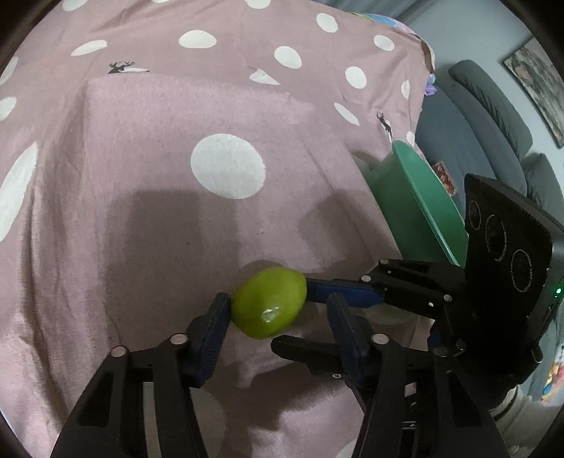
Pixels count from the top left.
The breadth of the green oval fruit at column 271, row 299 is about 3.2 cm.
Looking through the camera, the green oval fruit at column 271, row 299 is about 10.7 cm away.
